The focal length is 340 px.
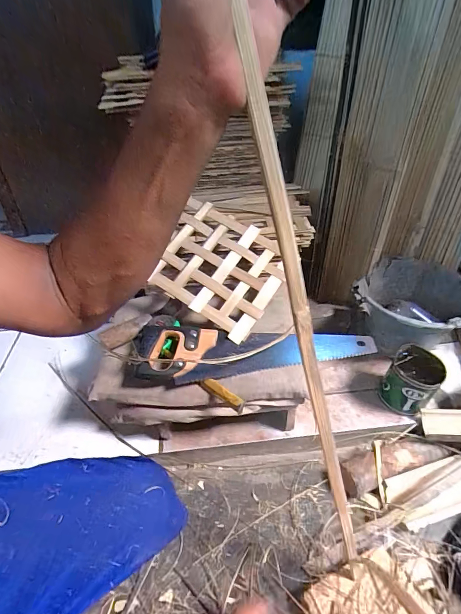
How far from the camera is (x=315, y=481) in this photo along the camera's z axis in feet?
2.190

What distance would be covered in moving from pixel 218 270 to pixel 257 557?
526mm

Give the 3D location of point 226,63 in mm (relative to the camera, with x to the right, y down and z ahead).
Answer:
(-3, -162, 224)

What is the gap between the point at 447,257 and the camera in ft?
3.193

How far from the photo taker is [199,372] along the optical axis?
0.605 m

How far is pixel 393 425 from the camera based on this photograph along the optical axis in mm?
705

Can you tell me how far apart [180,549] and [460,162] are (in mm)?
1071

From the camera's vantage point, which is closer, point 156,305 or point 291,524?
point 291,524

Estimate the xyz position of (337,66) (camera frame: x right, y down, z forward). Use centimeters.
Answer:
(26.6, -59.6, 83.4)

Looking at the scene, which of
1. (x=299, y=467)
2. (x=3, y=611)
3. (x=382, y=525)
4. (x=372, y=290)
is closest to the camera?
(x=3, y=611)

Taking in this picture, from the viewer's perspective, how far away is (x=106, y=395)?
61.1 centimetres

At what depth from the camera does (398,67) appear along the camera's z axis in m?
0.758

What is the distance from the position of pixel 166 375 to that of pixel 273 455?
30.5 cm

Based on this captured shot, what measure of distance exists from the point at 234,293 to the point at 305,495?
418mm

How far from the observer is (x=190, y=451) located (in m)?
0.676

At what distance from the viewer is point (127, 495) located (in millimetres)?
421

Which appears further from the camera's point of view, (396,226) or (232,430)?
(396,226)

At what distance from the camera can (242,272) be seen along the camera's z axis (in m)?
0.704

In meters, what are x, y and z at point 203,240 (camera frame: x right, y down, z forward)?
(-0.060, -0.148, 0.745)

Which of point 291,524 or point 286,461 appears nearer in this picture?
point 291,524

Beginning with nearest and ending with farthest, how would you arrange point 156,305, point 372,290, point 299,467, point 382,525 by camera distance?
point 382,525, point 299,467, point 156,305, point 372,290

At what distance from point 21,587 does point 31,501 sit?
8.1 centimetres

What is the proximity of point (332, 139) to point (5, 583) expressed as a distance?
113.2 cm
